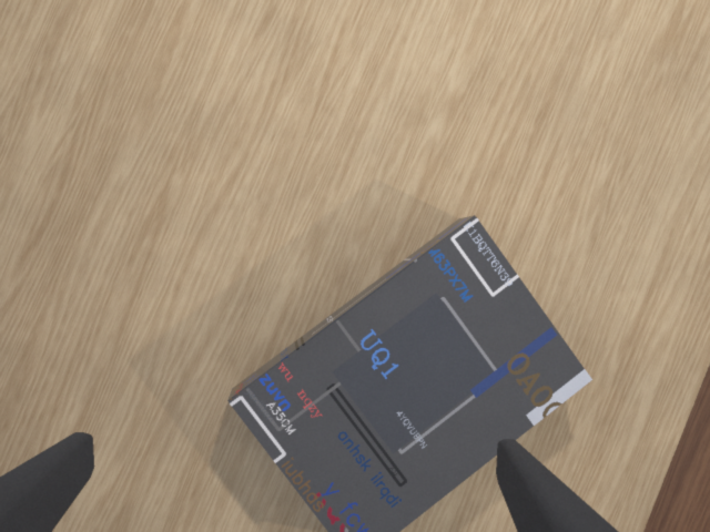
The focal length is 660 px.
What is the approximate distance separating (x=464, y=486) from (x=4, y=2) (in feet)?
1.327

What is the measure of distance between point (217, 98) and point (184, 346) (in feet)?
0.499

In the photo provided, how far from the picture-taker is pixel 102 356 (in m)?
0.394

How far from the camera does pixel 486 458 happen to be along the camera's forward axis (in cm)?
38.5

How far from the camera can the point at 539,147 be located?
423 millimetres

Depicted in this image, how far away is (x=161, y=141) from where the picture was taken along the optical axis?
1.301 feet

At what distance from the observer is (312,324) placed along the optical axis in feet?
1.339

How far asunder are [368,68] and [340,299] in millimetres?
145

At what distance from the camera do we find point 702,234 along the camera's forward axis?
1.431 ft

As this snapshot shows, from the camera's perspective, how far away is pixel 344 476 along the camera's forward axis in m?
0.376

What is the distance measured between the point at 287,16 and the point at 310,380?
22.1cm

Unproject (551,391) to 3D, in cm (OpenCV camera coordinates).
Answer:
(11.6, 7.4, 38.9)

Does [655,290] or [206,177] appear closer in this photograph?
[206,177]

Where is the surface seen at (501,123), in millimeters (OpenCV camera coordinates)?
(94, -91, 420)

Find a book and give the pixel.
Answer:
[409, 385]

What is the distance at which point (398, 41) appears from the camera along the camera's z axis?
16.21 inches
